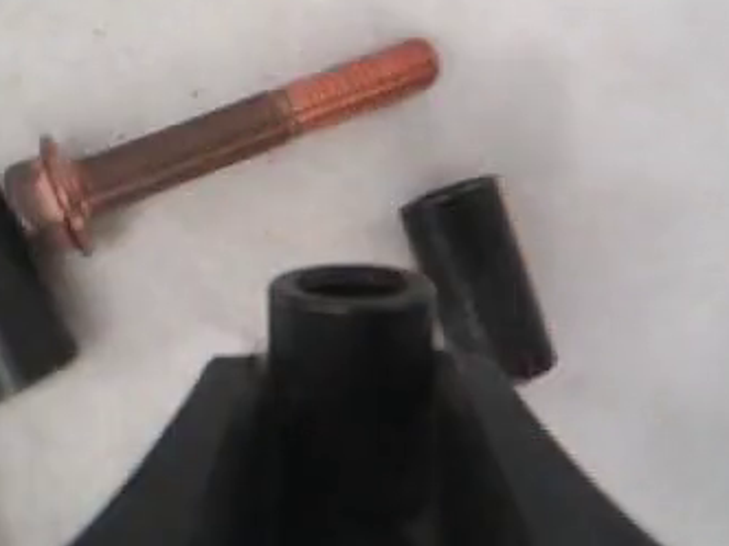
Is the matte black tubular sleeve at (348, 332) more in the foreground than the point at (49, 253)? Answer: yes
Is the point at (7, 213) more in the foreground than the point at (486, 430)? Answer: no
Is the point at (132, 505) more in the foreground than the point at (172, 408)? Answer: yes
Is the point at (301, 351) more in the foreground than the point at (264, 279)? Answer: yes
